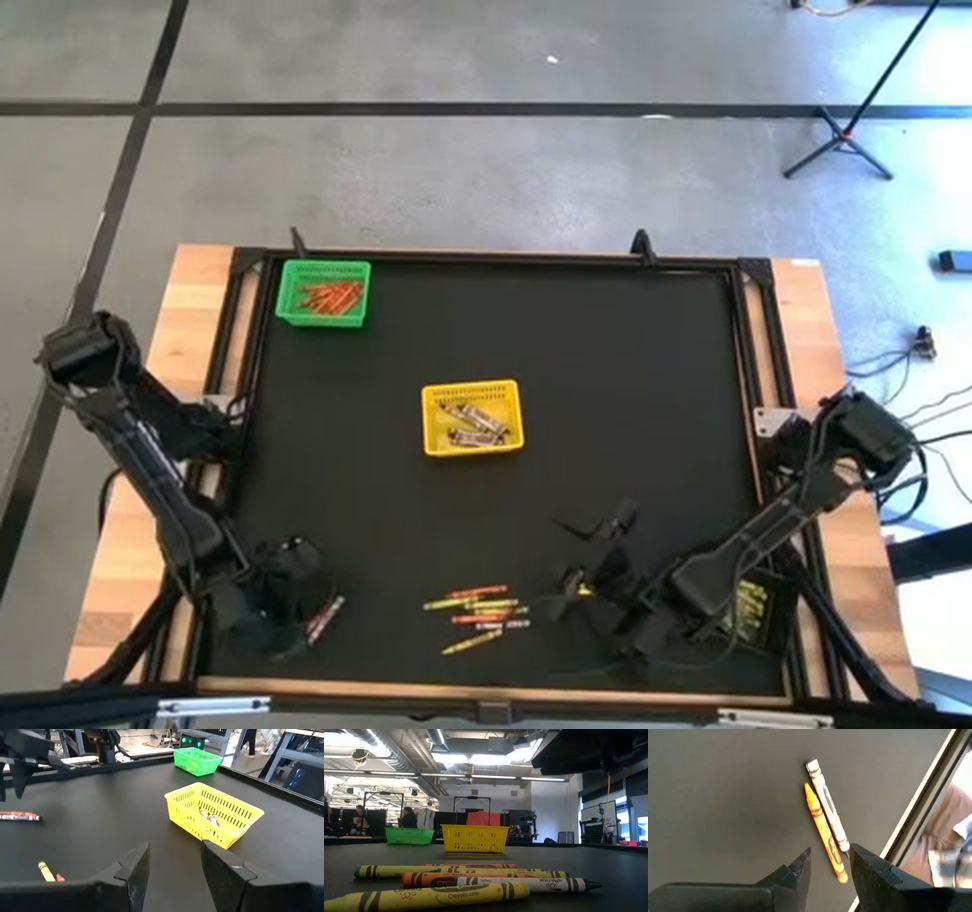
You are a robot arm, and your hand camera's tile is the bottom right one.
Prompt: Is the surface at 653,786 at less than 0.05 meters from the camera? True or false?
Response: false

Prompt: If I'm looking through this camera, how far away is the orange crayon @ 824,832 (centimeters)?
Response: 12.9 centimeters

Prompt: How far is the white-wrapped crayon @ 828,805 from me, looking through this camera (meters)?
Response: 0.128 meters

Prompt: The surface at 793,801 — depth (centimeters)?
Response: 12.2 centimeters

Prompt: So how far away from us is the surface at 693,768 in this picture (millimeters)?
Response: 94 millimeters

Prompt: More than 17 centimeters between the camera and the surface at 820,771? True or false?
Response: false

